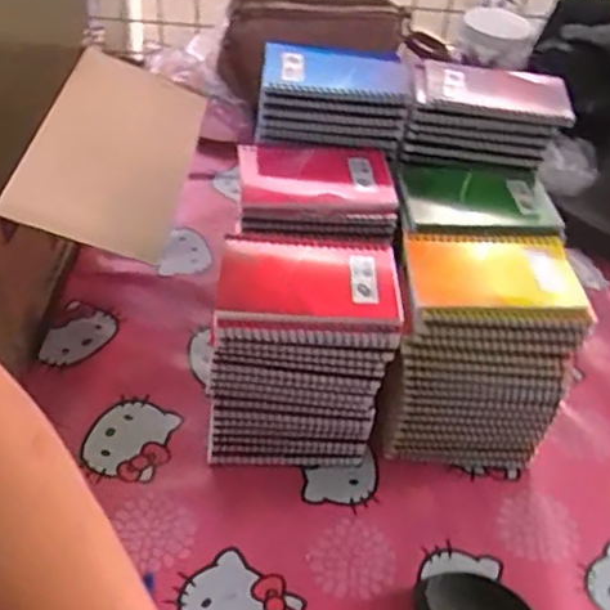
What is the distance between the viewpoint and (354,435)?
0.613m

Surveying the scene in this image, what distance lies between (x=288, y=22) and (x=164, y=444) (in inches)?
23.34

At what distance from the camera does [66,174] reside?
0.664m

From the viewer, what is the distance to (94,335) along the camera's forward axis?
2.362 feet

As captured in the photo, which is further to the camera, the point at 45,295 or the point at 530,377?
the point at 45,295

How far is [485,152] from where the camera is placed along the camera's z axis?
0.675 m

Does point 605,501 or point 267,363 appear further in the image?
point 605,501

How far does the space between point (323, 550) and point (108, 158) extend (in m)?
0.406

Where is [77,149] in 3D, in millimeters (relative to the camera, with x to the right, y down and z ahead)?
(-215, -147, 693)

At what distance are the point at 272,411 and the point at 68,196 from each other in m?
0.258

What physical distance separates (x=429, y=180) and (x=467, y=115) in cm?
7.3

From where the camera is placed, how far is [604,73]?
1.019 meters

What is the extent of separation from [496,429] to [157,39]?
812 millimetres

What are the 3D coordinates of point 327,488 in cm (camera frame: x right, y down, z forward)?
(1.9, 15.5, 62.8)

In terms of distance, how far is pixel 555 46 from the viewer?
3.343ft

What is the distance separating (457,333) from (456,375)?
0.153ft

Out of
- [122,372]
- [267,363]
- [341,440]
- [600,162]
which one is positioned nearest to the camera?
[267,363]

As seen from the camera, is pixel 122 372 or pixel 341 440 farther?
pixel 122 372

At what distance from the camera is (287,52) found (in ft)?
2.224

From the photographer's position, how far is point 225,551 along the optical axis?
584 millimetres

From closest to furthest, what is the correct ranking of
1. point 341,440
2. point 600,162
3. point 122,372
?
point 341,440 < point 122,372 < point 600,162

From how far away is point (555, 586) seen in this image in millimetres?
576

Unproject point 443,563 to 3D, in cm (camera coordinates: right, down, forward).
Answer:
(11.1, 20.6, 59.0)
